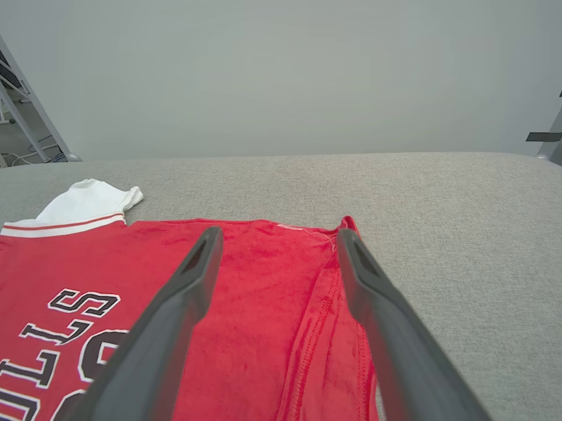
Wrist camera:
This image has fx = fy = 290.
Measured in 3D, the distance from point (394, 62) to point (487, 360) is 50 centimetres.
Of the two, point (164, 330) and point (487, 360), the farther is point (487, 360).
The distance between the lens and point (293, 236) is 29 centimetres.
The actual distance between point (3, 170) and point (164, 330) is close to 71 centimetres.
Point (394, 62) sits 53 centimetres from the camera.
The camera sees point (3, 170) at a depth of 53 centimetres.
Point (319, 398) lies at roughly 19 centimetres from the camera.
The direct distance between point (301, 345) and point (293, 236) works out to 11 centimetres.
